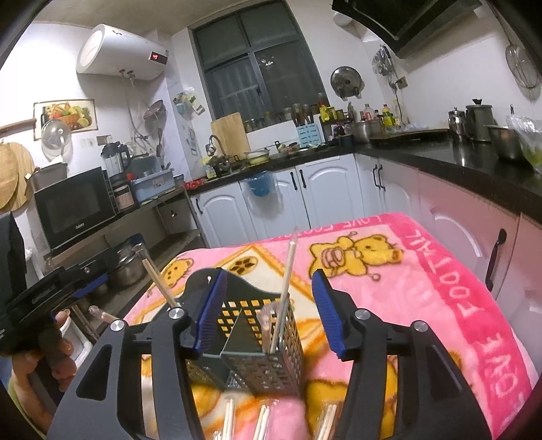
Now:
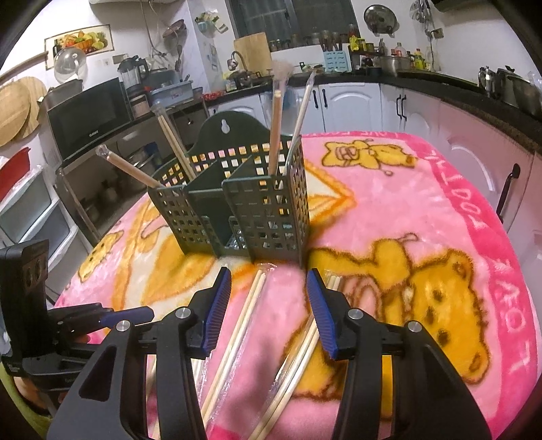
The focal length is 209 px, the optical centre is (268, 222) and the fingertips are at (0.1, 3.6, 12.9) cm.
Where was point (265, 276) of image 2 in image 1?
[269, 410]
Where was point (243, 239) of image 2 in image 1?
[243, 381]
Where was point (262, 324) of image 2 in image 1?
out of view
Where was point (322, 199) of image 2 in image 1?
[314, 324]
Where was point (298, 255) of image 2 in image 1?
[296, 391]
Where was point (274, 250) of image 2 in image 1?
[274, 389]
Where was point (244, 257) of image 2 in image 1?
[247, 392]
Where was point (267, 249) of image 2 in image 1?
[267, 389]
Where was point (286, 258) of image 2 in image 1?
[285, 393]
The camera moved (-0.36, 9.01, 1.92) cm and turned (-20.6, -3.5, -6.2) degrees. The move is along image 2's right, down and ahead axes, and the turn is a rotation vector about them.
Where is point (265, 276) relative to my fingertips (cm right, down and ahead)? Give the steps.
Match in image 1: (269, 410)
Lens distortion: too large to triangulate
Depth ≈ 22.3 cm
Right of the camera ≈ -0.4 cm
Down from the camera ≈ 5.9 cm
From the fingertips = (right, down, depth) - fingertips = (-0.4, 5.9, 22.3) - (0.1, 3.6, 12.9) = (-0.5, 2.3, 9.4) cm
Would the fingertips close on that exact spot? no
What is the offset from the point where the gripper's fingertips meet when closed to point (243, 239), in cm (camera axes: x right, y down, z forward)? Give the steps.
Match in image 1: (243, 381)
Lens distortion: too large to triangulate
Depth ≈ 23.4 cm
Right of the camera = (x - centre x) · depth / focal length = (243 - 268) · 23.4 / 209 = -2.8 cm
Down from the camera = (y - centre y) · depth / focal length = (239 - 222) · 23.4 / 209 = 1.9 cm
From the fingertips = (right, down, depth) - fingertips = (-2.8, 1.9, 23.4) - (0.1, 3.6, 12.9) = (-2.9, -1.7, 10.5) cm
Would the fingertips close on that exact spot? no
